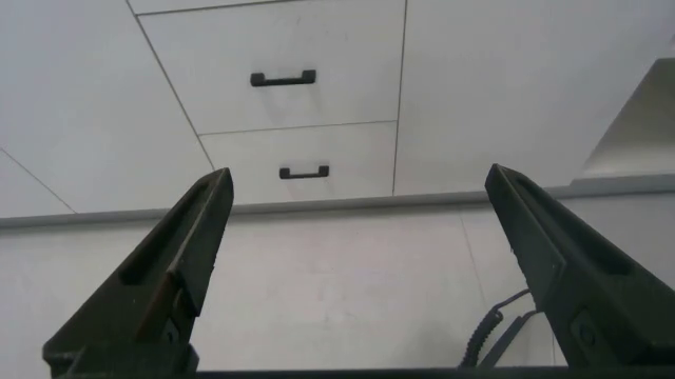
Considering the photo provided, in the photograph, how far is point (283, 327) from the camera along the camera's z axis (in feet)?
2.295

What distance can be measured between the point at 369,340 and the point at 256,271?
0.288 meters

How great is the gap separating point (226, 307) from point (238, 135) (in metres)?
0.369

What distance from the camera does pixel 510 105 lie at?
57.7cm

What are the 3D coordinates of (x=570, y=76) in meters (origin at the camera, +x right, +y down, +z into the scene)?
(0.374, -0.191, 0.535)

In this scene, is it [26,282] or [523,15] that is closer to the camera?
[523,15]

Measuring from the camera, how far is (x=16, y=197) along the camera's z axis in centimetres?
76.3

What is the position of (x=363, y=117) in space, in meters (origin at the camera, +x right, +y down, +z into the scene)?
(0.049, -0.136, 0.591)

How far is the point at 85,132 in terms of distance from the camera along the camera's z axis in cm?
60.9

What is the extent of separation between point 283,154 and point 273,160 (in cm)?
2.6

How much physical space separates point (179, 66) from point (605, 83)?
2.216 feet

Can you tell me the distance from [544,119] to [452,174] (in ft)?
0.620

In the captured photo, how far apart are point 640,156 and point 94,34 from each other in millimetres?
1100

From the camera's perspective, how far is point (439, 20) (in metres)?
0.466

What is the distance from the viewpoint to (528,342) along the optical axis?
0.659 meters

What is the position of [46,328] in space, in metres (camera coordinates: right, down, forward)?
(-0.604, 0.278, 0.717)

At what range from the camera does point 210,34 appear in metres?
0.478

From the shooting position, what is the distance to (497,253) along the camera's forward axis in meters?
0.771

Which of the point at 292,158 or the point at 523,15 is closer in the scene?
the point at 523,15

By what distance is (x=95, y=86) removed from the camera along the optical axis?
0.541 m
